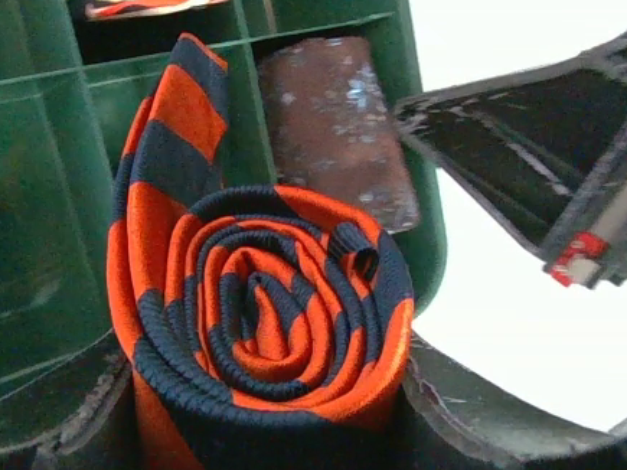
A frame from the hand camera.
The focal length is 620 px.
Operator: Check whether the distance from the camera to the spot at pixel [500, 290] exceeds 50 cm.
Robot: no
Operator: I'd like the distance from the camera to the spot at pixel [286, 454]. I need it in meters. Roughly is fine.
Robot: approximately 0.09 m
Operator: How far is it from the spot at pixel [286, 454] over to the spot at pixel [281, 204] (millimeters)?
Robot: approximately 50 mm
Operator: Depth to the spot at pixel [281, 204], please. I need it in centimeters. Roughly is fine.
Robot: approximately 12 cm
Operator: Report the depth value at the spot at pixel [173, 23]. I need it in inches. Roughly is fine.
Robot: approximately 8 in
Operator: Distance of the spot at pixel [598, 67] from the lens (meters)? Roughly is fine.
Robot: approximately 0.18 m
